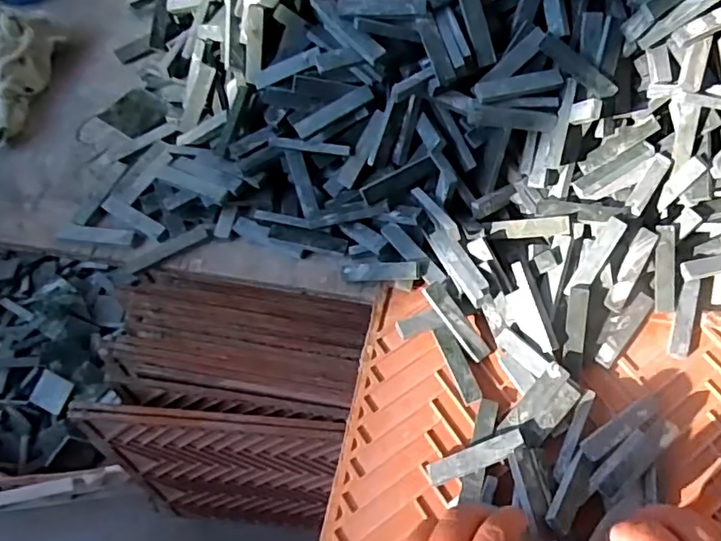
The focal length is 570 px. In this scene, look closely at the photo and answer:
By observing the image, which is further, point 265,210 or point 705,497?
point 265,210

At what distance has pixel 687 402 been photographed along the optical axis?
35.8cm

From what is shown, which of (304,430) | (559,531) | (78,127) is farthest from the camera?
(304,430)

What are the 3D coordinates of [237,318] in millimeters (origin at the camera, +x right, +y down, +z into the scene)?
(-121, 48, 612)

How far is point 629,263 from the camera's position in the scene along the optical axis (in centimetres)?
37.9

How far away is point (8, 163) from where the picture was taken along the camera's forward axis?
1.625ft

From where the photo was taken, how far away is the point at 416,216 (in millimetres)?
412

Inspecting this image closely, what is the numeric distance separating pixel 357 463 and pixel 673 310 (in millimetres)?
239

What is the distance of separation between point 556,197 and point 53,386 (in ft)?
2.164

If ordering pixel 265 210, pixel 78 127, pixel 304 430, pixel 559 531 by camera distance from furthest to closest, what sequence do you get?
pixel 304 430, pixel 78 127, pixel 265 210, pixel 559 531

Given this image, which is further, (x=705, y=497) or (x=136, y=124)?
(x=136, y=124)

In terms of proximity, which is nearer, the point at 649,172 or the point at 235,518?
the point at 649,172

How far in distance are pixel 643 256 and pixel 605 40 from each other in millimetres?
149

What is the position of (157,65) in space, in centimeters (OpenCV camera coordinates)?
(-17.3, -17.9, 52.3)

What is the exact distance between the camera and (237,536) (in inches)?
30.65

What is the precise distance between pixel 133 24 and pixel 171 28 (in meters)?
0.042

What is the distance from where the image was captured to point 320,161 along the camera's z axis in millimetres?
445

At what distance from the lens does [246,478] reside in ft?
2.221

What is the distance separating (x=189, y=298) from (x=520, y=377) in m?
0.375

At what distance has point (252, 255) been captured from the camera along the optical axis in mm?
457

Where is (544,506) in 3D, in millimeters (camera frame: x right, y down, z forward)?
(106, 135, 324)

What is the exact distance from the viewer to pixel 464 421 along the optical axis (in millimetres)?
380

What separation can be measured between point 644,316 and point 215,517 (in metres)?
0.609
